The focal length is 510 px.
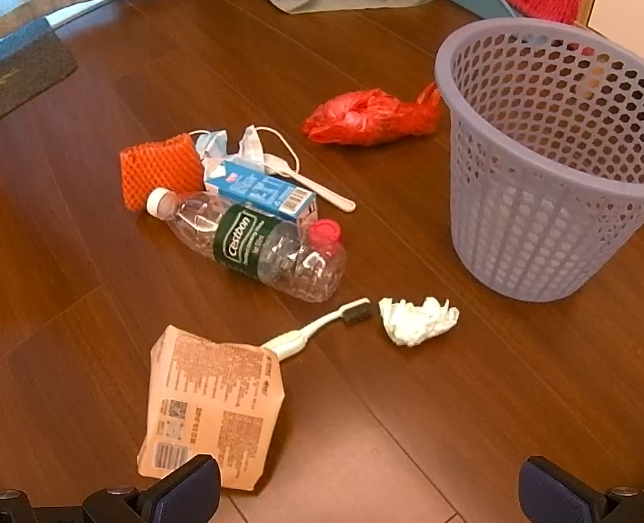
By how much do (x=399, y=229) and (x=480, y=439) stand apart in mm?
226

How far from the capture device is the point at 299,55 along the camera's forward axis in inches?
27.81

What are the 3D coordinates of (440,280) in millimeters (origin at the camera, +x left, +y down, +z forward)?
(-113, 17, 468)

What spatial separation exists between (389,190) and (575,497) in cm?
46.9

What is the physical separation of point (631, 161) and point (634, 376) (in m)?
0.199

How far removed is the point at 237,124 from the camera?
632 millimetres

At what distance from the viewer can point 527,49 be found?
1.307 ft

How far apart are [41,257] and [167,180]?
0.600ft

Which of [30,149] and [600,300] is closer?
[600,300]

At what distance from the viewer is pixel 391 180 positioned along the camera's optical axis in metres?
0.547

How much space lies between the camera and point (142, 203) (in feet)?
1.686

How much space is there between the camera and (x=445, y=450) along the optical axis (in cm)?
37.8

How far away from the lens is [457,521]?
1.122 feet

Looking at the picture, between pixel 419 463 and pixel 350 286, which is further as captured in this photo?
pixel 350 286

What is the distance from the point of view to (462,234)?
0.428 meters

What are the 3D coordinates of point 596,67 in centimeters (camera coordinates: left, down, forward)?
(-23.9, -18.5, 37.9)

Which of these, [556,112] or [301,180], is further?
[301,180]

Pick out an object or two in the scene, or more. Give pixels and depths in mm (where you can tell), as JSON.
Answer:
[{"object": "red plastic bag", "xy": [371, 118], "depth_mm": 541}, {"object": "blue carton", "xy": [260, 191], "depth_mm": 483}, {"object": "orange foam net", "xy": [158, 171]}, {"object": "crumpled tissue", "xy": [417, 321], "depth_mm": 423}, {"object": "lilac mesh basket", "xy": [564, 166]}, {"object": "clear plastic bottle", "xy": [254, 242]}]
